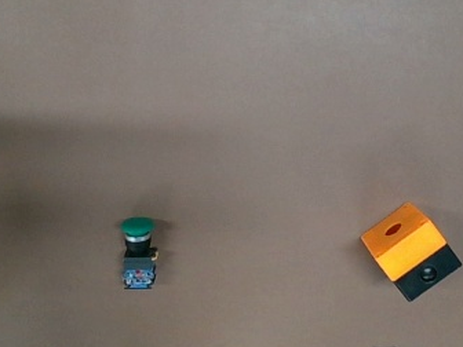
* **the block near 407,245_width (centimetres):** 7
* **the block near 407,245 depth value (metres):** 0.57
